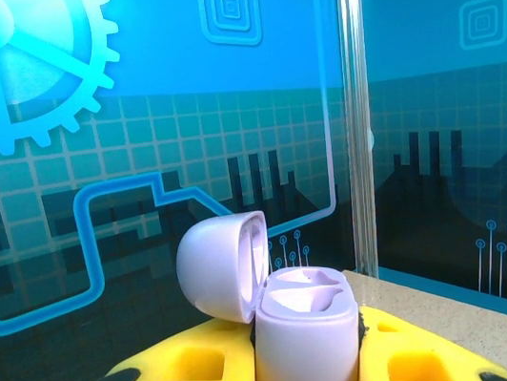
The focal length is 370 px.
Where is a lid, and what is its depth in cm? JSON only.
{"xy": [223, 254], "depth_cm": 7.1}
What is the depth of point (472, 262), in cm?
70.3
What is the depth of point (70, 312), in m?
0.47
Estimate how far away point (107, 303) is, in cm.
49.6
